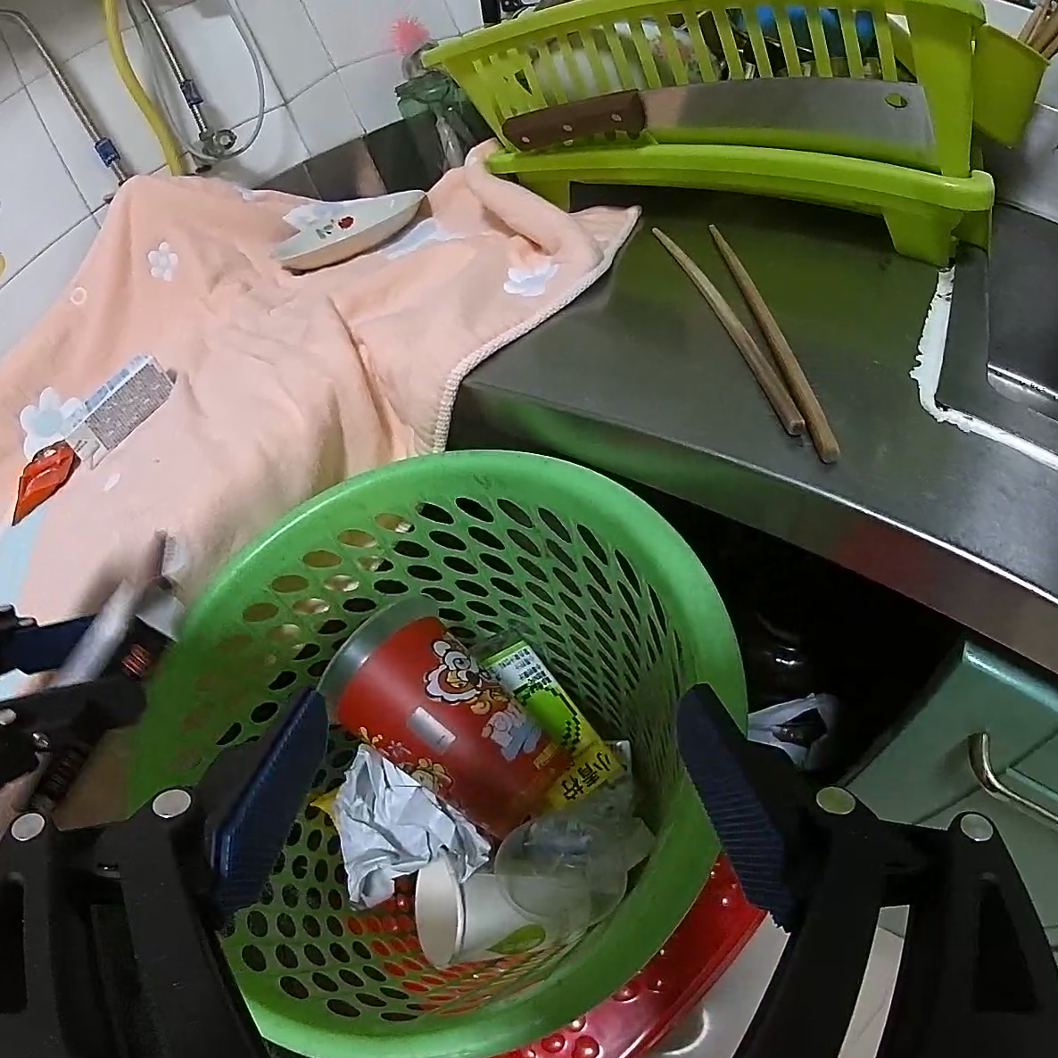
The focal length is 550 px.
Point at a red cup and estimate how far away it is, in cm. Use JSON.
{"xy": [402, 684], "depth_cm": 24.7}
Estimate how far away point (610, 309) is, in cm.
26.7
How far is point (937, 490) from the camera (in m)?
0.140
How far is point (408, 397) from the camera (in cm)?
28.0
